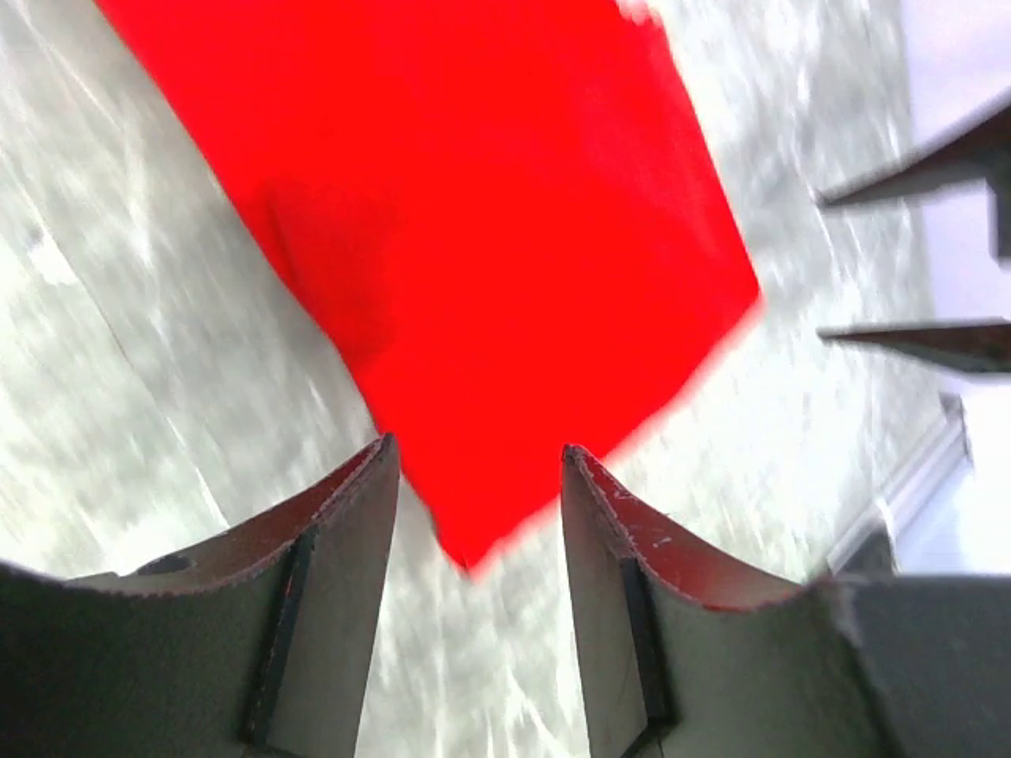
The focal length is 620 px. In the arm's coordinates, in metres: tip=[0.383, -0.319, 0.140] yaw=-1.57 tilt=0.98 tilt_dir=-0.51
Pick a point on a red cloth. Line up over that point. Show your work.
Red cloth: at (479, 185)
Spot straight below the gripper: (310, 406)
Error right in the image ≈ 0.053 m
Error up in the image ≈ 0.088 m
Image right, in the arm's axes = (cos(yaw), sin(yaw)) = (cos(-1.57), sin(-1.57)) = (0.001, -1.000)
Image up, in the arm's axes = (-sin(yaw), cos(yaw)) = (1.000, 0.001)
Move = error right * image right + error up * image up = 0.053 * (0.001, -1.000) + 0.088 * (1.000, 0.001) = (0.088, -0.053) m
Target = tip + move = (0.383, -0.319) + (0.088, -0.053) = (0.471, -0.372) m
Distance to move = sqrt(0.088^2 + (-0.053)^2) = 0.103 m
Already lined up (within 0.02 m)? 0.103 >= 0.02, so no
